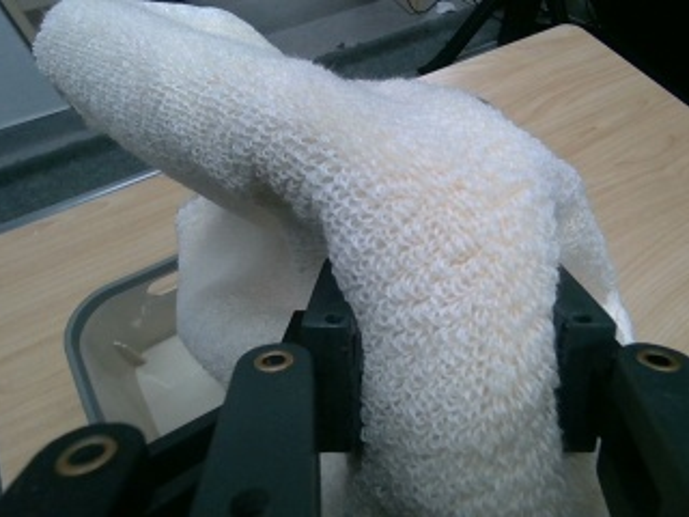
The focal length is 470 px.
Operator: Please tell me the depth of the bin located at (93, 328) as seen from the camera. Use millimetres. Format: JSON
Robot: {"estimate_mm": 352}
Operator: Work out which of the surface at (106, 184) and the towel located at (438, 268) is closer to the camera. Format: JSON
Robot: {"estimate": "towel located at (438, 268)"}
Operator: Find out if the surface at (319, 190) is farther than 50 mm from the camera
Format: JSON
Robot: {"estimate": true}
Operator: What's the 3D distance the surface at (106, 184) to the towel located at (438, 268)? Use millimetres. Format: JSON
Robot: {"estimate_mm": 1438}
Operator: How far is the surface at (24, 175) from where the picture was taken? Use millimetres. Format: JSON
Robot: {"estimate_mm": 1363}
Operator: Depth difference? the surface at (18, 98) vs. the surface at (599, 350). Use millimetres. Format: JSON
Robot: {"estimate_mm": 1232}
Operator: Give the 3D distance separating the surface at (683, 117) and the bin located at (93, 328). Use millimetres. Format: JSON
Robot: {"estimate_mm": 673}
